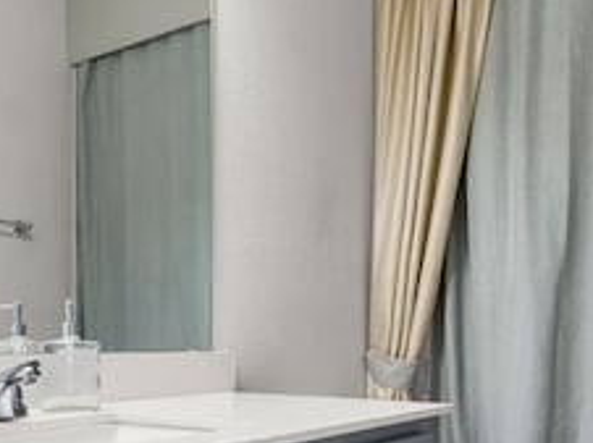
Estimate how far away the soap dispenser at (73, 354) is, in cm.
143.7
